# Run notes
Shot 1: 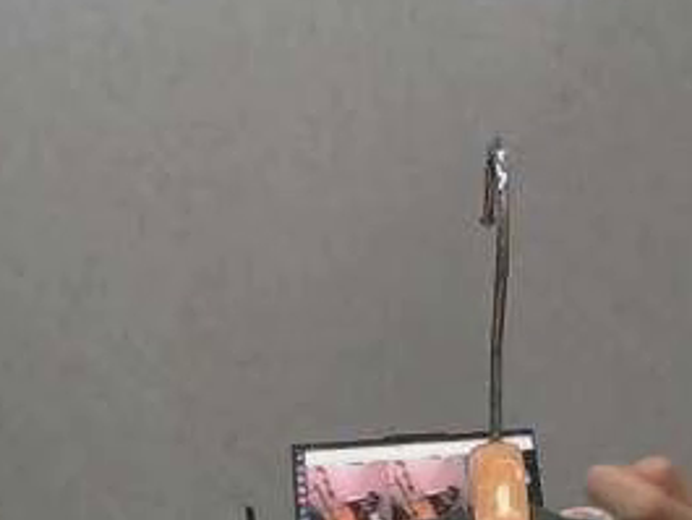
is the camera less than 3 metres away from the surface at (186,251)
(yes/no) yes
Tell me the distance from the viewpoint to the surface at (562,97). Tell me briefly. That's 1.7 metres.
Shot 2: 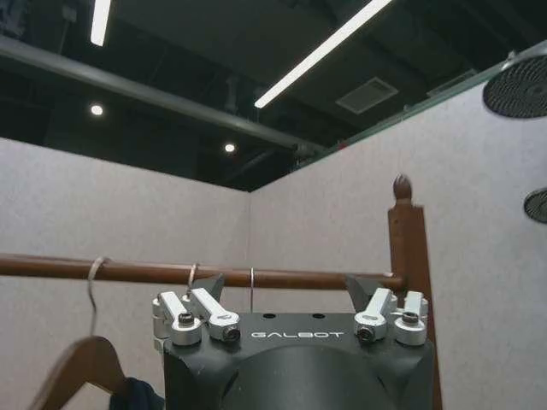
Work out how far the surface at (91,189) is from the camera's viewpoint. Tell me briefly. Around 2.1 metres.
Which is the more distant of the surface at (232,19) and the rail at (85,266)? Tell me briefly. The surface at (232,19) is more distant.
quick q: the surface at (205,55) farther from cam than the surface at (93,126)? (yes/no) no
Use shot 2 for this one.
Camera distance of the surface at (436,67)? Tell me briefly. It's 3.5 metres away.
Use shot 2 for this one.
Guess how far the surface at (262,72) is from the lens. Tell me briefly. About 3.7 metres.
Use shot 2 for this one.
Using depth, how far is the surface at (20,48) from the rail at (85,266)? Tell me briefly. Approximately 3.6 metres.
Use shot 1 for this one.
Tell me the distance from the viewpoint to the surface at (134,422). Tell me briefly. Maybe 1.5 metres.
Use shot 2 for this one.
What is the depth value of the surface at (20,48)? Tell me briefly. Looks like 3.0 metres.
